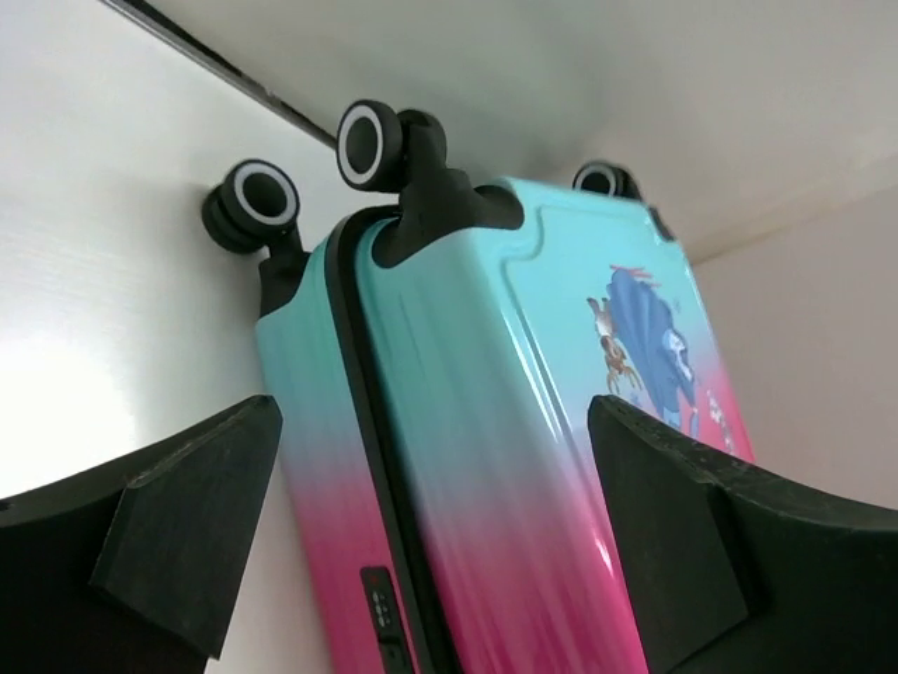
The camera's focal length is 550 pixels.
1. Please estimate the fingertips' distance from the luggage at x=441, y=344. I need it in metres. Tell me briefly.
Close to 0.147 metres.
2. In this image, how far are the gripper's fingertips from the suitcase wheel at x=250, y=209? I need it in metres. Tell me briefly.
0.279 metres away.
